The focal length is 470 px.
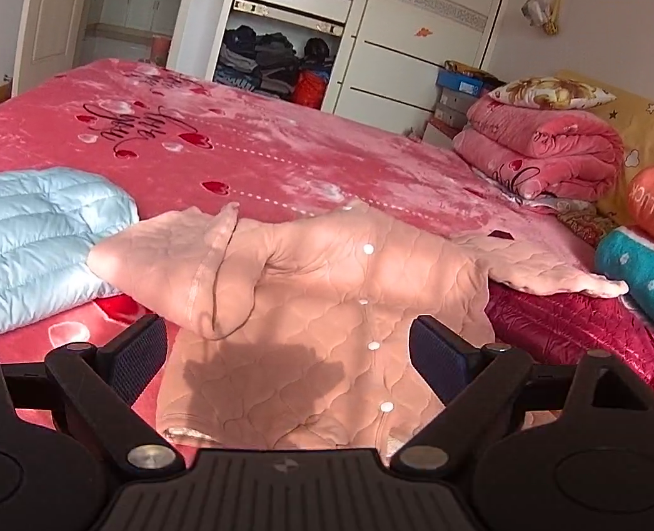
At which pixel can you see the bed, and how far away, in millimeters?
(254, 140), 1071 millimeters

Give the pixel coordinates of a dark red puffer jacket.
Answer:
(586, 337)

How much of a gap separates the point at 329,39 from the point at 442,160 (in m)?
1.434

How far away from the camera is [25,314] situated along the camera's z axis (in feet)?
1.261

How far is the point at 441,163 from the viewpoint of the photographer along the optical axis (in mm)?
1552

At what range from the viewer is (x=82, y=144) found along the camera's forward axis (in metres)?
0.749

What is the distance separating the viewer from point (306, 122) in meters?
1.406

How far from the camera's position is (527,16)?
77.44 inches

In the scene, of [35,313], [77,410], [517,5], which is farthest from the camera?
[517,5]

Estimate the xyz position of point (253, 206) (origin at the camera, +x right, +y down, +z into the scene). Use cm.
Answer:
(-12.1, -9.7, 75.8)

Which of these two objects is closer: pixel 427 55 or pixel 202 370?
pixel 202 370

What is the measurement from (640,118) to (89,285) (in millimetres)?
1755

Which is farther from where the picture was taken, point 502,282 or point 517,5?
point 517,5

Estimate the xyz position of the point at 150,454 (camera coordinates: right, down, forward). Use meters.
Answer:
(-0.026, 0.029, 0.063)

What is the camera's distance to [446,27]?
2394 millimetres

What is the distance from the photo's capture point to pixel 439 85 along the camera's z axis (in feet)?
8.313

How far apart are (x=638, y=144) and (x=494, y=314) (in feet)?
3.893

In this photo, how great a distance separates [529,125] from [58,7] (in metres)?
2.463

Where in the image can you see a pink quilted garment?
(317, 315)

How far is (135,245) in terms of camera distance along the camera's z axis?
472 mm
